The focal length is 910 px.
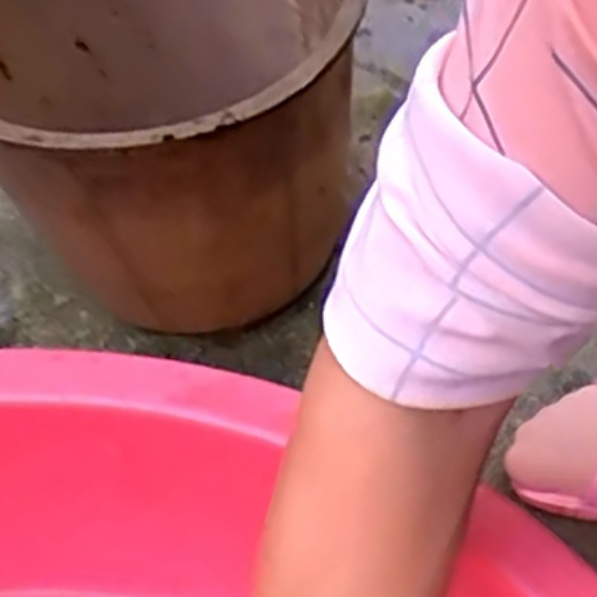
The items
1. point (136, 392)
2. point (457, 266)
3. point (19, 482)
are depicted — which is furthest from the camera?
point (19, 482)

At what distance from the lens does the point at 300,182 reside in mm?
614

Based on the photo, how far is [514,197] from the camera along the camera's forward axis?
22.7cm

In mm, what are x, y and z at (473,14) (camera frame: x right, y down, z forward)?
(47, -75, 247)

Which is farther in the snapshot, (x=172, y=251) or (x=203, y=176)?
(x=172, y=251)

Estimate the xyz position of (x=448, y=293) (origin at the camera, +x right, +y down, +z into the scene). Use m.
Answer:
(0.042, -0.001, 0.251)

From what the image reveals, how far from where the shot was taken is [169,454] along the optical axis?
466 mm

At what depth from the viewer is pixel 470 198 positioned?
0.237 metres

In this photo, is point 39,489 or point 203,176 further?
point 203,176

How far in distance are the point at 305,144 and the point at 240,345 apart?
17.5 centimetres

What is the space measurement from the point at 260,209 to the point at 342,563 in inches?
13.71

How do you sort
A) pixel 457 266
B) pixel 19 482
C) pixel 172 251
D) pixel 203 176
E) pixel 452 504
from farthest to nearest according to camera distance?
pixel 172 251, pixel 203 176, pixel 19 482, pixel 452 504, pixel 457 266

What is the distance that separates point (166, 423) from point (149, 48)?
0.428 m

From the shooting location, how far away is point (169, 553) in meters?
0.511

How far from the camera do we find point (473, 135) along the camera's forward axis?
239 mm

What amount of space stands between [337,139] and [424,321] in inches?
15.55

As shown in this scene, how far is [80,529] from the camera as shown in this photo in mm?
513

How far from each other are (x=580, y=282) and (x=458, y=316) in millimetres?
36

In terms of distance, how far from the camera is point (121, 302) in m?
0.678

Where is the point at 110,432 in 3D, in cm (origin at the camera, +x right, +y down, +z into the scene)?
(-9.1, 6.7, 46.6)

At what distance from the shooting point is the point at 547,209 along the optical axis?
22.5 cm

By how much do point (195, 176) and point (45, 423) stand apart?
0.171m

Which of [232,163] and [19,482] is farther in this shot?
[232,163]
